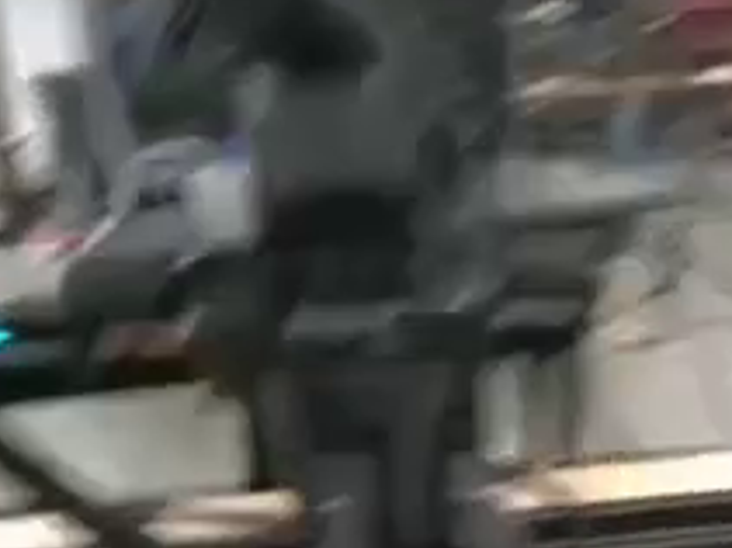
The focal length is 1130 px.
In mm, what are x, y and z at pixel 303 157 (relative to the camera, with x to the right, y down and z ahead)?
(-22, -40, 405)

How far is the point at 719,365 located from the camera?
3.688 m

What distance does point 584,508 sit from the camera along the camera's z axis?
27.76 inches

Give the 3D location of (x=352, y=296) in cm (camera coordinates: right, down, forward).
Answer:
(-0.5, 0.9, 42.0)

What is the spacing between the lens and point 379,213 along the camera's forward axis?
0.405 m

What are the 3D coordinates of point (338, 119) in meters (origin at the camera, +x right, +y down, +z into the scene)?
(-0.010, -0.053, 0.404)

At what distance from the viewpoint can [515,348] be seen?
449 millimetres

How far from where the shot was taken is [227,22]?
15.21 inches

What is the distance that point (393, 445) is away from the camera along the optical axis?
0.609 meters

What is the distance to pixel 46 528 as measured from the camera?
0.752 meters

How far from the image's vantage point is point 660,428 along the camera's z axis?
320.1cm

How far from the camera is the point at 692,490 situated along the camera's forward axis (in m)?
0.718

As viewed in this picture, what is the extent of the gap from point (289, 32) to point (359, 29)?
0.081 ft
